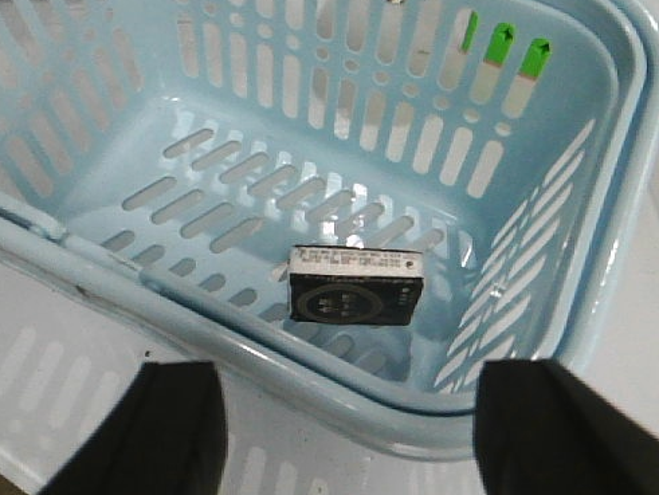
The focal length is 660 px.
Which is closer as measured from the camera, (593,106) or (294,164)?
(593,106)

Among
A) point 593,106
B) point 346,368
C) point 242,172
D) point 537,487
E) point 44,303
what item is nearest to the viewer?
point 537,487

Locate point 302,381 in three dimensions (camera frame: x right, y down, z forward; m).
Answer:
(-0.008, 0.041, 0.202)

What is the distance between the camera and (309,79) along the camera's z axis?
0.408 meters

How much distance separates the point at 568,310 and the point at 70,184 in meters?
0.320

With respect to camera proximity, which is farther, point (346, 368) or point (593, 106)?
point (593, 106)

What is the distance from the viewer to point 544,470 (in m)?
0.086

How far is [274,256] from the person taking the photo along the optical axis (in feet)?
1.375

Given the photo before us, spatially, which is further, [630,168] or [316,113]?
[316,113]

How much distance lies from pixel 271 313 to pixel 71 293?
18.6 centimetres

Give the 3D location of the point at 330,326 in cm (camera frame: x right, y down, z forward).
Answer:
(0.1, 4.8, 39.8)

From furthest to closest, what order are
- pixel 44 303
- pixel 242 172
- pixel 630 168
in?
pixel 242 172, pixel 44 303, pixel 630 168

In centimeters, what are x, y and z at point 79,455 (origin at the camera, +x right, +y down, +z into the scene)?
(-3.3, 2.7, 8.9)

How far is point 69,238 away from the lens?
22.9 centimetres

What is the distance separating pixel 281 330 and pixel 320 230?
8.73 inches

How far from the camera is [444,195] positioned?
433mm

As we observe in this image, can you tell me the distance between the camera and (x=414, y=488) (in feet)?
1.208

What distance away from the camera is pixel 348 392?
20.0 cm

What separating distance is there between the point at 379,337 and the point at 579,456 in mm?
311

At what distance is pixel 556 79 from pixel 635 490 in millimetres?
278

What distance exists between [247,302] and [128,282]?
0.191 meters

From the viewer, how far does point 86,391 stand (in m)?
0.384

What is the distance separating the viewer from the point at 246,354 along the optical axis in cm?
20.7
